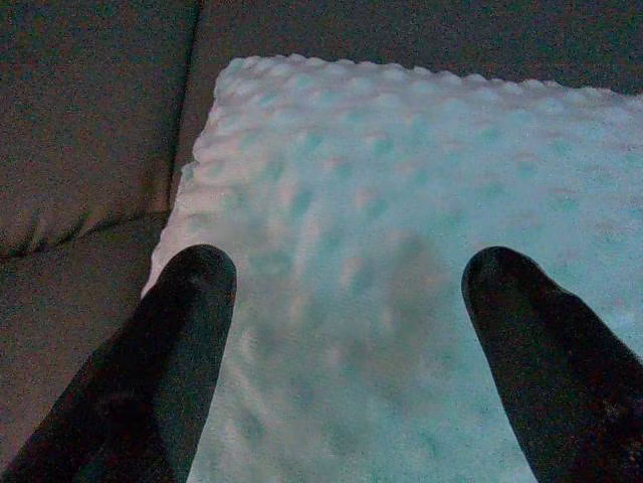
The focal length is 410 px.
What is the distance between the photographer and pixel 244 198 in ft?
0.472

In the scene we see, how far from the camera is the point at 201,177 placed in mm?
166

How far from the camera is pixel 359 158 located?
5.68 inches

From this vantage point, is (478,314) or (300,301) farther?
(300,301)

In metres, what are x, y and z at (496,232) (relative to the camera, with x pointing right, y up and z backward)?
(0.055, 0.003, -0.130)

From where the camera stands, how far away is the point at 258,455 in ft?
0.352

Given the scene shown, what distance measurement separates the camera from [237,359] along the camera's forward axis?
116 millimetres

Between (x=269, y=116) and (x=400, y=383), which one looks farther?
(x=269, y=116)

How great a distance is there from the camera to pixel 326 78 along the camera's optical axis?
175 mm

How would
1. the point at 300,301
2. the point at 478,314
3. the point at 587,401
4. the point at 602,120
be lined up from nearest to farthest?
the point at 587,401
the point at 478,314
the point at 300,301
the point at 602,120

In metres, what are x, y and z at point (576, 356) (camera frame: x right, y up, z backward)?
(0.040, -0.018, -0.064)

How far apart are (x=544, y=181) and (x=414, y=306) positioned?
0.215 ft

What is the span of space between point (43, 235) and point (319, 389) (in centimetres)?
23.5

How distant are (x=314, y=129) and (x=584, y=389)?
4.68 inches

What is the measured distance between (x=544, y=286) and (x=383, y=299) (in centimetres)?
5.0

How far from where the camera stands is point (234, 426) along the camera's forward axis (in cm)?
11.0

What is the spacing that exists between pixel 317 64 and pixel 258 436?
0.506 ft

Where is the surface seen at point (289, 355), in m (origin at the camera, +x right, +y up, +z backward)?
(-0.010, -0.033, -0.118)

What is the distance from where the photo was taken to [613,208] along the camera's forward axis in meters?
0.135

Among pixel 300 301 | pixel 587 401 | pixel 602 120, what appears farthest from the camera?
pixel 602 120

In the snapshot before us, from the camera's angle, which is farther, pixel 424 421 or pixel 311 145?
pixel 311 145

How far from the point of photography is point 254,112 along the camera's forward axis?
0.556 feet

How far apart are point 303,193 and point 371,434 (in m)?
0.076
